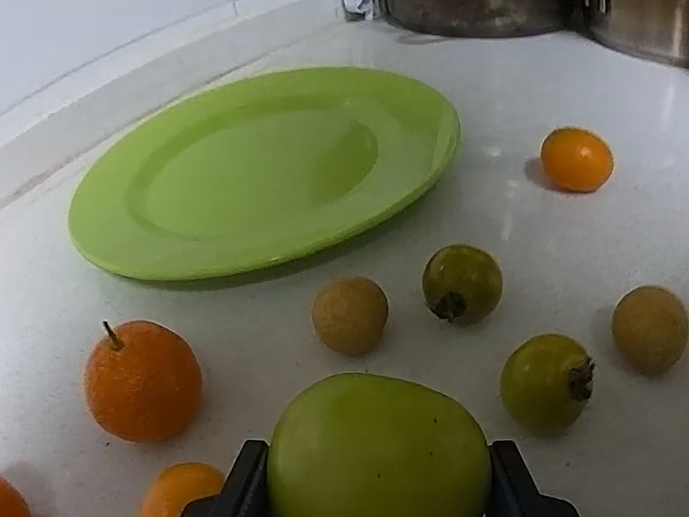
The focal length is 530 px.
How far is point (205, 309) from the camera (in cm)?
21.0
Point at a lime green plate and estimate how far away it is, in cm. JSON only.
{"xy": [262, 171], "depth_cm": 27.6}
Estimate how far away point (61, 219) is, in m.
0.29
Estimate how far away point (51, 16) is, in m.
0.29
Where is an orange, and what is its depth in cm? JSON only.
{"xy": [143, 380], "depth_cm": 14.9}
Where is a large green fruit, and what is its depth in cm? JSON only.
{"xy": [376, 465], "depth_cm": 9.1}
